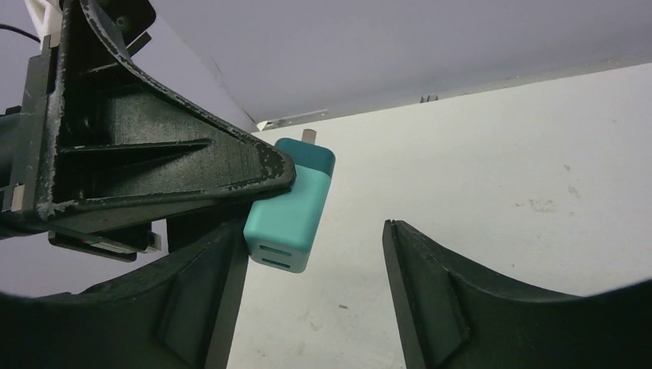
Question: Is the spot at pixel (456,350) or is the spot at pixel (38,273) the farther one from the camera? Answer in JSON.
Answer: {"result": "spot at pixel (38,273)"}

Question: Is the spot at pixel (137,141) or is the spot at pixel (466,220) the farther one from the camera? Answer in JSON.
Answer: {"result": "spot at pixel (466,220)"}

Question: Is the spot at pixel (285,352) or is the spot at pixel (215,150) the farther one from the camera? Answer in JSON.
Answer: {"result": "spot at pixel (285,352)"}

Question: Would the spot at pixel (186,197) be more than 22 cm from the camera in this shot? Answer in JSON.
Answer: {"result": false}

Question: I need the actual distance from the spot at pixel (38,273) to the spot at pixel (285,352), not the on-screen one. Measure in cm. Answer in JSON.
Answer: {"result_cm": 39.5}

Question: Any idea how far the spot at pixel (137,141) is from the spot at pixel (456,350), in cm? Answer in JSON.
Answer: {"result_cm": 12.8}

